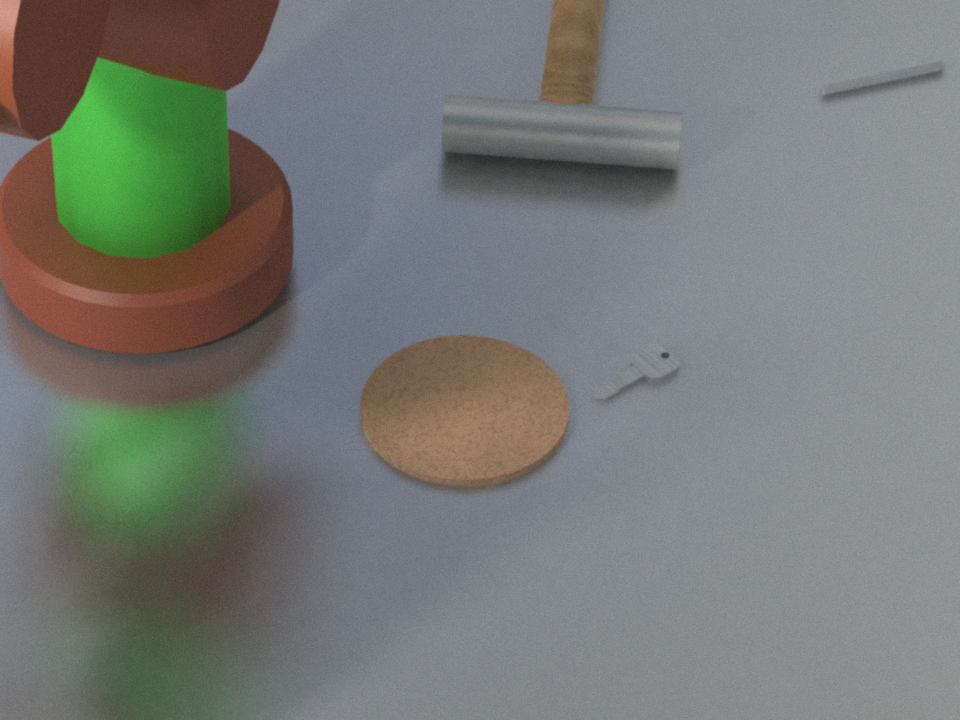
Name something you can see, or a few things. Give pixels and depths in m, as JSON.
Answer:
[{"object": "hammer", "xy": [564, 109], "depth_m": 1.711}]

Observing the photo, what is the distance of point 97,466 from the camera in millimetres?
1571

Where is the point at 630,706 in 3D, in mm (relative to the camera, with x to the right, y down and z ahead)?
(60, 139, 1477)

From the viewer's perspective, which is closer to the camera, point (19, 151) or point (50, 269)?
point (50, 269)

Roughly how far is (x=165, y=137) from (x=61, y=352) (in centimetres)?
11.5

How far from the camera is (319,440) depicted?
1.58 metres

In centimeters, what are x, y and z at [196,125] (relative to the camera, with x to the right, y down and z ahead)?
(-12.1, -10.0, 158.1)

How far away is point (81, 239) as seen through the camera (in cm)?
162.1

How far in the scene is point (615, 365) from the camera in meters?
1.62

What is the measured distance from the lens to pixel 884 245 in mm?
1685

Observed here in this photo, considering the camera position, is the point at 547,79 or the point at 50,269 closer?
the point at 50,269

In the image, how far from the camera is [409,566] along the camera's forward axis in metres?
1.53

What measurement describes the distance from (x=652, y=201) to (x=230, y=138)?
0.645 ft

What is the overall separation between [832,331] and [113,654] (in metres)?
0.36

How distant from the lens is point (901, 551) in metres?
1.54

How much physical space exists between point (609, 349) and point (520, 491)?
9.8cm

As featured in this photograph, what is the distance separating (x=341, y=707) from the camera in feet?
4.84
